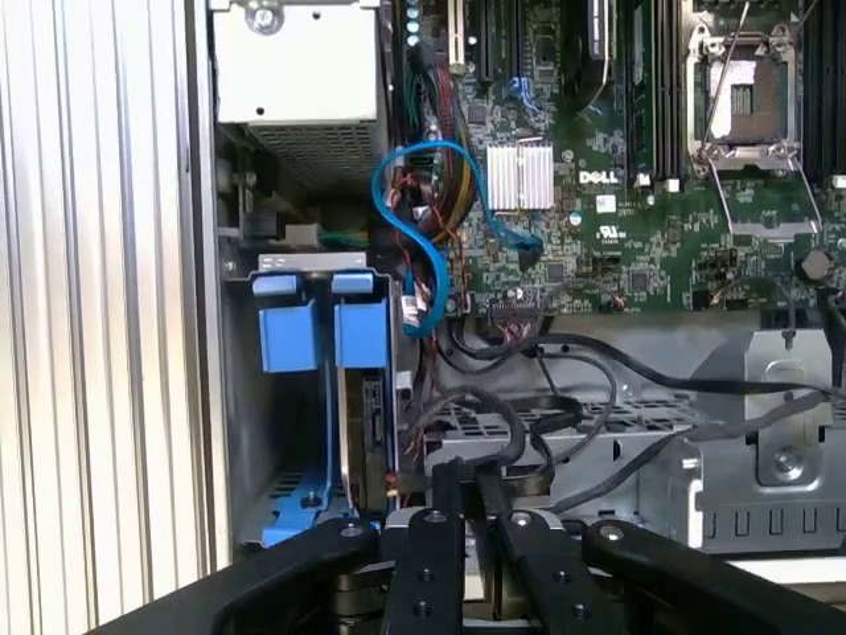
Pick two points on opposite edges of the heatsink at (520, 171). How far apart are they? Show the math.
Real size ≈ 4.2 cm
Endpoints: (520, 144), (520, 209)
Size in the image = 209 - 144 = 65 px
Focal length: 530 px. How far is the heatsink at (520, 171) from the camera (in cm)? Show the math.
Distance from the camera = focal length · real size / size in the image = 530 · 4.2 / 65 = 34.2 cm
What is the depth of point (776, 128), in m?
0.355
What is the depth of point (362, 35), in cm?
20.2
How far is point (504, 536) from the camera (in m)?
0.102
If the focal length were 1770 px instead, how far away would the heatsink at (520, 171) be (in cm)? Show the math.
Distance from the camera = focal length · real size / size in the image = 1770 · 4.2 / 65 = 114.4 cm
